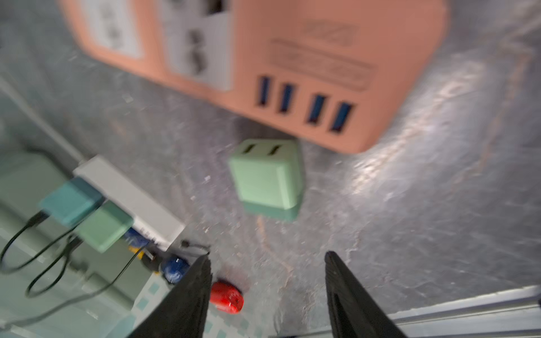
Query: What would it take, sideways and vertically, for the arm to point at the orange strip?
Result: Go 1 cm to the right and 9 cm up.
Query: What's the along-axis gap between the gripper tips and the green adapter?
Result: Around 4 cm to go.
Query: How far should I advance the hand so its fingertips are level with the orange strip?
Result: 1 cm along the approach axis.
